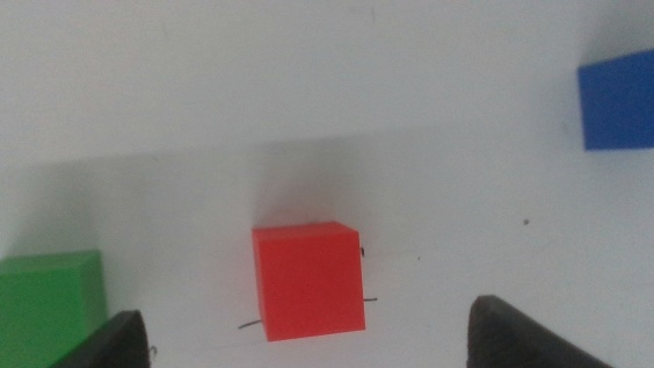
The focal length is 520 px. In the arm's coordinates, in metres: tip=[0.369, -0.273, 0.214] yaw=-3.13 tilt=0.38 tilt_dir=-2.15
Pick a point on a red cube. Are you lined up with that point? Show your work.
Red cube: at (309, 279)
Spot straight below the gripper: (237, 251)
Offset right in the picture ≈ 0.026 m
Offset up in the picture ≈ -0.006 m
Picture right, in the arm's axes = (cos(yaw), sin(yaw)) = (cos(-3.13), sin(-3.13)) = (-1.000, -0.012)
Picture up, in the arm's axes = (-sin(yaw), cos(yaw)) = (0.012, -1.000)
Move = offset right × picture right + offset up × picture up = 0.026 × (-1.000, -0.012) + (-0.006) × (0.012, -1.000) = (-0.026, 0.006) m
New position = tip + move = (0.369, -0.273) + (-0.026, 0.006) = (0.343, -0.267) m
Distance to move = √((-0.026)² + 0.006²) = 0.027 m
Lined up (within 0.02 m)? 0.027 ≥ 0.02, so no
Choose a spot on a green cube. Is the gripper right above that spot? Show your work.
Green cube: at (35, 314)
Spot straight below the gripper: (237, 251)
Offset right in the picture ≈ -0.094 m
Offset up in the picture ≈ -0.017 m
Picture right, in the arm's axes = (cos(yaw), sin(yaw)) = (cos(-3.13), sin(-3.13)) = (-1.000, -0.012)
Picture up, in the arm's axes = (-sin(yaw), cos(yaw)) = (0.012, -1.000)
Move = offset right × picture right + offset up × picture up = -0.094 × (-1.000, -0.012) + (-0.017) × (0.012, -1.000) = (0.094, 0.018) m
New position = tip + move = (0.369, -0.273) + (0.094, 0.018) = (0.463, -0.255) m
Distance to move = √(0.094² + 0.018²) = 0.096 m
Lined up (within 0.02 m)? 0.096 ≥ 0.02, so no
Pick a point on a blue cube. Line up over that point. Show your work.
Blue cube: at (623, 98)
Spot straight below the gripper: (237, 251)
Offset right in the picture ≈ 0.216 m
Offset up in the picture ≈ 0.080 m
Picture right, in the arm's axes = (cos(yaw), sin(yaw)) = (cos(-3.13), sin(-3.13)) = (-1.000, -0.012)
Picture up, in the arm's axes = (-sin(yaw), cos(yaw)) = (0.012, -1.000)
Move = offset right × picture right + offset up × picture up = 0.216 × (-1.000, -0.012) + 0.080 × (0.012, -1.000) = (-0.215, -0.083) m
New position = tip + move = (0.369, -0.273) + (-0.215, -0.083) = (0.154, -0.356) m
Distance to move = √((-0.215)² + (-0.083)²) = 0.230 m
Already lined up (within 0.02 m)? 0.230 ≥ 0.02, so no
